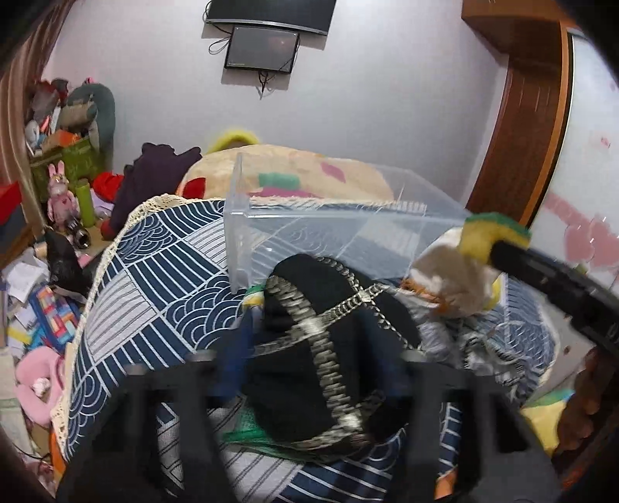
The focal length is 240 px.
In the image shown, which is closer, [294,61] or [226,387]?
[226,387]

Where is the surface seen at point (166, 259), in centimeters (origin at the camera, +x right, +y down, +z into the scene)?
(-14.2, 0.9, 20.6)

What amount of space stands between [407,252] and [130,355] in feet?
0.81

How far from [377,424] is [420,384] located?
0.03m

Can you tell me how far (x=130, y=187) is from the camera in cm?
51.7

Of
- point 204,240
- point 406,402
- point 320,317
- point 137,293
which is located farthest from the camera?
point 204,240

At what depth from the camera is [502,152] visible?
1492mm

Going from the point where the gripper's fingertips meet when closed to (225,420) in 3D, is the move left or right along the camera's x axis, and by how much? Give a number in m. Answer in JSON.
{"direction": "left", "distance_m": 0.049}

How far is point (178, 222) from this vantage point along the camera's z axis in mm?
258

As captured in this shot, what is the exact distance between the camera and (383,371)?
2.80 inches

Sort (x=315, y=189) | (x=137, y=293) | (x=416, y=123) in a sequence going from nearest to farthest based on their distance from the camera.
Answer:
(x=137, y=293) < (x=315, y=189) < (x=416, y=123)

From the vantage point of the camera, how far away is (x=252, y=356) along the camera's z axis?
94 millimetres

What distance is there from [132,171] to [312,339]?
744mm

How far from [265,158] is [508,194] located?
2.18 metres

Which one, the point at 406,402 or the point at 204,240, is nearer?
the point at 406,402

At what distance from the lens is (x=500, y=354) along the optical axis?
0.15 metres

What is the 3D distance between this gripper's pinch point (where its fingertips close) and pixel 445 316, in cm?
11.5

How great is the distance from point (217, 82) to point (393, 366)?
156.3cm

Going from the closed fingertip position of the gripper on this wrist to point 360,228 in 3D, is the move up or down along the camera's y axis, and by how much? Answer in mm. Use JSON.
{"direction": "up", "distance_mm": 51}

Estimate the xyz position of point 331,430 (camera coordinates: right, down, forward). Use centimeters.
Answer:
(0.8, 7.1, 7.4)

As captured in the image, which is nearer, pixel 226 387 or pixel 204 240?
pixel 226 387

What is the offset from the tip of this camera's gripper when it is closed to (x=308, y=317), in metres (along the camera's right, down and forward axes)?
(0.000, -0.006, -0.030)

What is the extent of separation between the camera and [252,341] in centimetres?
9.9

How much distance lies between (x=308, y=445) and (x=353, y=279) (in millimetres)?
82

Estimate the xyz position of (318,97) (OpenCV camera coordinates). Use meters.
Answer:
(0.054, -0.967, 1.282)

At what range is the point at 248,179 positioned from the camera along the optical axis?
29.3cm

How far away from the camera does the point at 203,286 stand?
0.618 feet
